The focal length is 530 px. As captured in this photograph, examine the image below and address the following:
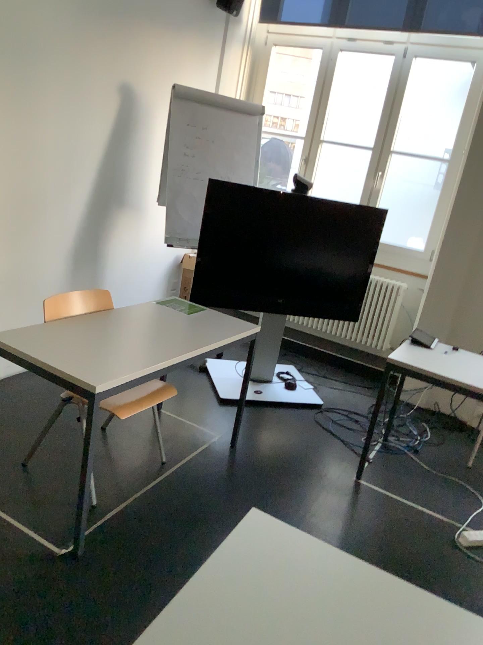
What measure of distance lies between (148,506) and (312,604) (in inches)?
57.1

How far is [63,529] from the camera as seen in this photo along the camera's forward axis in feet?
7.11

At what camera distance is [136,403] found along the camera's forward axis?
7.42ft

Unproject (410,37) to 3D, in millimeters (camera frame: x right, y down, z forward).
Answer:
(1304, -2134, 4109)

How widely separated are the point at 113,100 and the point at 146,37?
51 centimetres

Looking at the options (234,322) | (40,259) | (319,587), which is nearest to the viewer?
(319,587)

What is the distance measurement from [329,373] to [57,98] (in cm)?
282

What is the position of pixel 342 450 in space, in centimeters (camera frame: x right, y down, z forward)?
(61, 81, 319)

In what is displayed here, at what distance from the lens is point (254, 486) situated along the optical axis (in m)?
2.69

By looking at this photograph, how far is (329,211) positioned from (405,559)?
2203 mm

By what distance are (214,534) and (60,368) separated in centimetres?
100

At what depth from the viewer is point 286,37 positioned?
14.8 ft

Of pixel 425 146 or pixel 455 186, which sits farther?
pixel 425 146

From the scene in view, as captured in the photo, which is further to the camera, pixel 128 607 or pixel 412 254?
pixel 412 254

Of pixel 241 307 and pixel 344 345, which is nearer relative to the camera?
pixel 241 307

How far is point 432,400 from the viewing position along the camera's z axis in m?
3.99

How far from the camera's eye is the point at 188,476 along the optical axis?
268cm

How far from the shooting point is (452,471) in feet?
10.4

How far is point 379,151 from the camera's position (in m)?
4.42

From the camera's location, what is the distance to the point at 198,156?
3.79 metres

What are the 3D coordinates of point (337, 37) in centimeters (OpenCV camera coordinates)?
(78, -224, 432)

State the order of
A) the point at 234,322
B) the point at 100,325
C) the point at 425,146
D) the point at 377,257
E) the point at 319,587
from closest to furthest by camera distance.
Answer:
the point at 319,587
the point at 100,325
the point at 234,322
the point at 425,146
the point at 377,257

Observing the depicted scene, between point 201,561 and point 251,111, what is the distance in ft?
9.99
